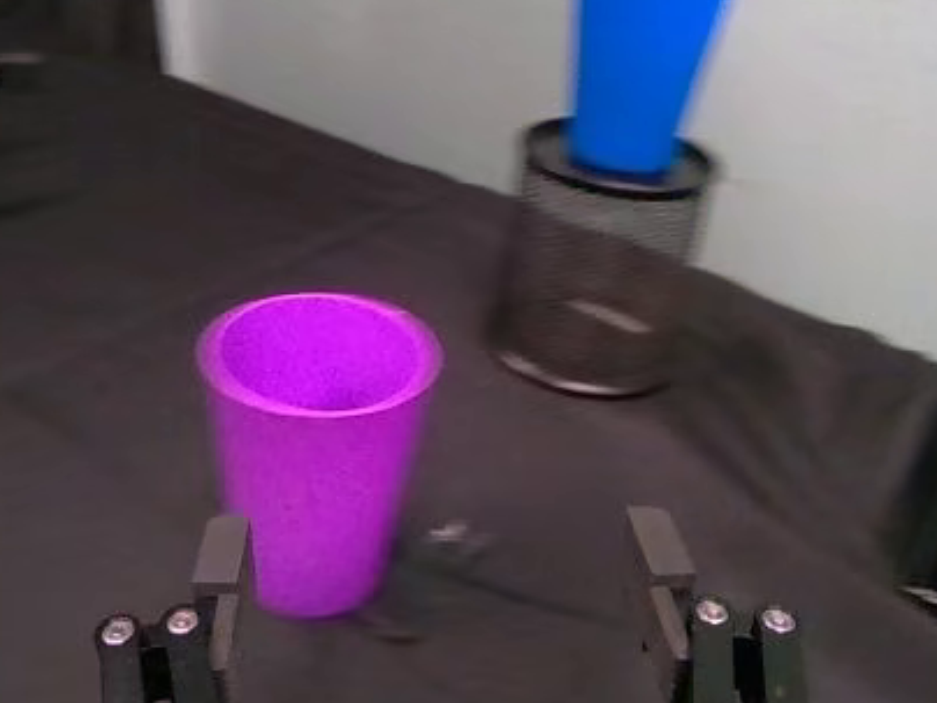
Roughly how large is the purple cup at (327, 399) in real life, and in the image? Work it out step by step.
Real size ≈ 9.5 cm
Endpoints: (307, 292), (365, 600)
Size in pixels = √((365 - 307)² + (600 - 292)²) = 313 px
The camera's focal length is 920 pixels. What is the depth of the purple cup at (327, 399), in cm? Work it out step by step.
Depth = focal length × real size / size in pixels = 920 × 9.5 / 313 = 27.9 cm
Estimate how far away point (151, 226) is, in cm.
50.8
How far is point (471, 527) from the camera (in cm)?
31.3
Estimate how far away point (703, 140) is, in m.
0.79
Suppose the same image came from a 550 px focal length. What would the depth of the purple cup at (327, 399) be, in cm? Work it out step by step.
Depth = focal length × real size / size in pixels = 550 × 9.5 / 313 = 16.7 cm
